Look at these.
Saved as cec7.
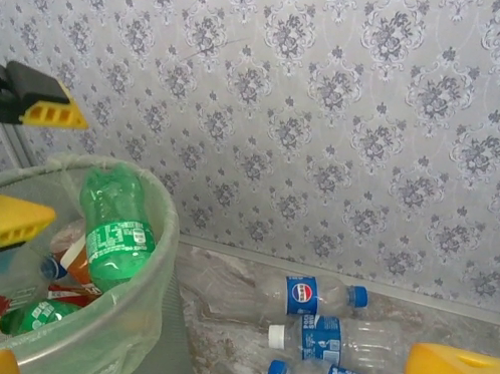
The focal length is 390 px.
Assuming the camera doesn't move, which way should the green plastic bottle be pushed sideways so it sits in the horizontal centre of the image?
right
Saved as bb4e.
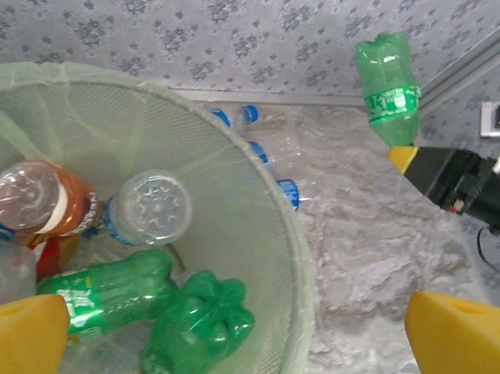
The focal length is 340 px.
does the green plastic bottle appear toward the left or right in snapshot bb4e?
right
